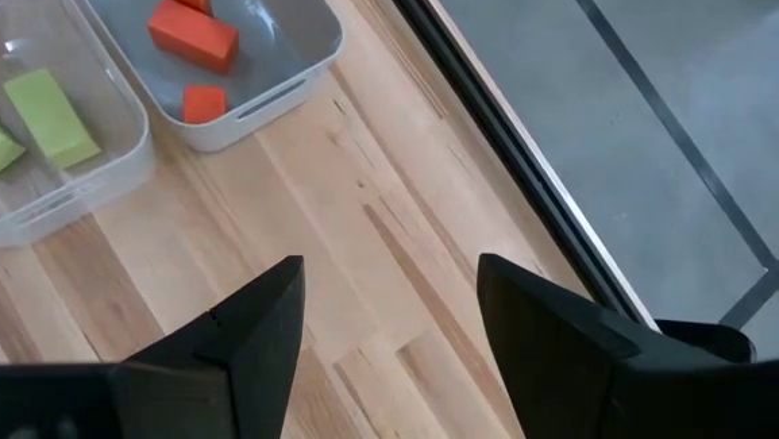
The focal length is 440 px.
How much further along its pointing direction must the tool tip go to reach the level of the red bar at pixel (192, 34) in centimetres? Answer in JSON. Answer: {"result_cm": 26.5}
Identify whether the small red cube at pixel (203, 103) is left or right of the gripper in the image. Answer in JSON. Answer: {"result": "left"}
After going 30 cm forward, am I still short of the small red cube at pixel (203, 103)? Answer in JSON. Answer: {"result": false}
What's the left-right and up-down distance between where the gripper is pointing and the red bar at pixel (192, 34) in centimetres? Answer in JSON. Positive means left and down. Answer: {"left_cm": 13.9, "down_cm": -5.5}
